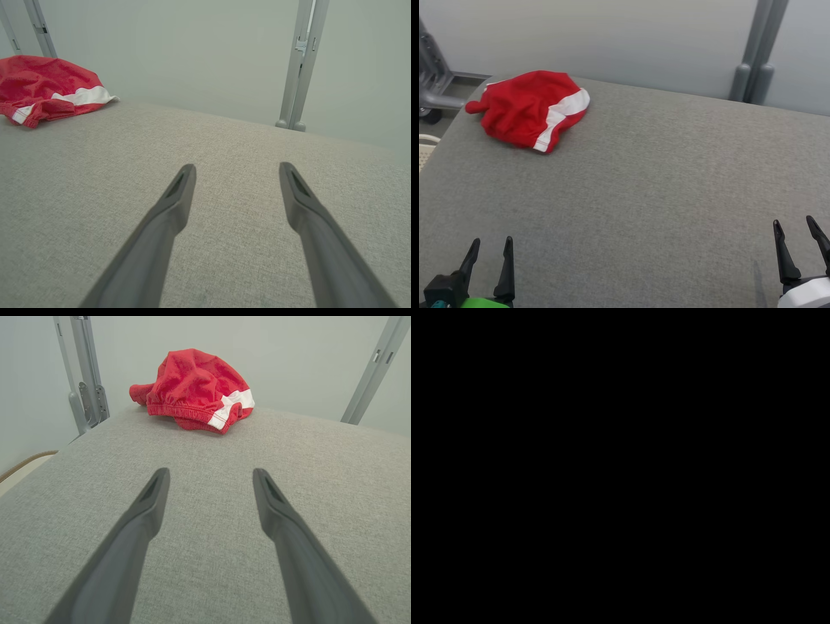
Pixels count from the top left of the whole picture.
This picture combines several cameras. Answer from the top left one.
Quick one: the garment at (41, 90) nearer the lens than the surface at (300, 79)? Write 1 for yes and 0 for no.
1
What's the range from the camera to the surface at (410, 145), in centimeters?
Its depth is about 57.1cm.
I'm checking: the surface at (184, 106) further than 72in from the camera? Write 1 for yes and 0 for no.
0
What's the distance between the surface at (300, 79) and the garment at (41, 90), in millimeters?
Best guess: 643mm.
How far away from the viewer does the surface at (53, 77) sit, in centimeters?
Around 47.1cm.
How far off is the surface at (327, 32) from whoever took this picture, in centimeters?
52.1cm.
